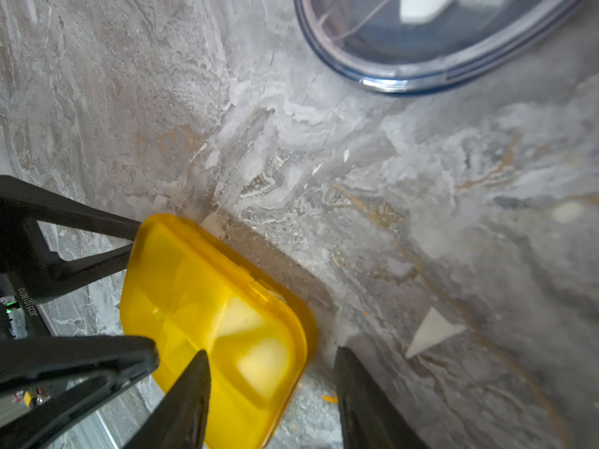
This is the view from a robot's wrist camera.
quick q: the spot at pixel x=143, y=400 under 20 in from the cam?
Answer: Yep
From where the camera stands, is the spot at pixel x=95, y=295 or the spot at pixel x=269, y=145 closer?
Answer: Going with the spot at pixel x=269, y=145.
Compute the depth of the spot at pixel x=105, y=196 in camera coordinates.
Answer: Maybe 6.5 in.
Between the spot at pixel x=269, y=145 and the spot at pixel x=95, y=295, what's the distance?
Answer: Best guess: 7.3 in.
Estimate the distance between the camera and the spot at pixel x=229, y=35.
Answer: Maybe 4.3 in.
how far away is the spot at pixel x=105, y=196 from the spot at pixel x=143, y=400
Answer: Roughly 5.3 in in a straight line.
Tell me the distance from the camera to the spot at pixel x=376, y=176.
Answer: Looks like 3.5 in.
